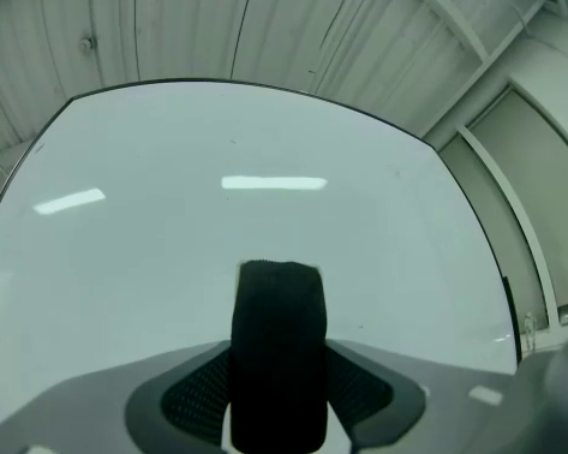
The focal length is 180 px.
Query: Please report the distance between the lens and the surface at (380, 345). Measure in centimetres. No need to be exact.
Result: 15 cm.
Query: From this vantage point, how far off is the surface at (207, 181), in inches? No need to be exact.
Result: 7 in.
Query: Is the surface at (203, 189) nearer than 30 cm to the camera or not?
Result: Yep.
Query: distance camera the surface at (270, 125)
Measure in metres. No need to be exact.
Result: 0.28 m.
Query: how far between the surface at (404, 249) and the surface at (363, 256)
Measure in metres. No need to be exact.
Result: 0.08 m.
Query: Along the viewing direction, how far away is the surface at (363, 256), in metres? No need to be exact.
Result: 0.20 m.
